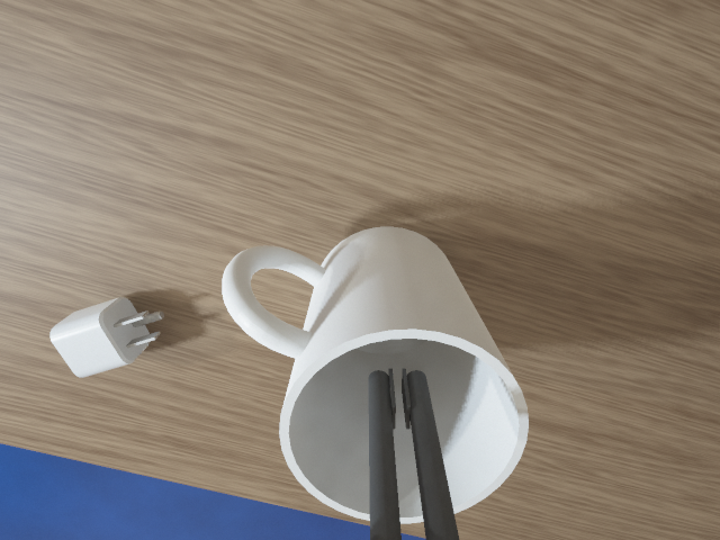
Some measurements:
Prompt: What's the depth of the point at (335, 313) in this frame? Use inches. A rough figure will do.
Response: about 5 inches

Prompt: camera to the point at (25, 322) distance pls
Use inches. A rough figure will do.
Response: about 9 inches

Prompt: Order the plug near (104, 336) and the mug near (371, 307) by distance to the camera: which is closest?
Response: the mug

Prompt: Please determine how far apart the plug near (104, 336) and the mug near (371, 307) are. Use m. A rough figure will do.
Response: about 0.15 meters

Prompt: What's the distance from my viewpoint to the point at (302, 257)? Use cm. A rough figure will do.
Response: about 19 centimeters

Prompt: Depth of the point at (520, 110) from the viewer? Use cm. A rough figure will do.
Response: about 19 centimeters

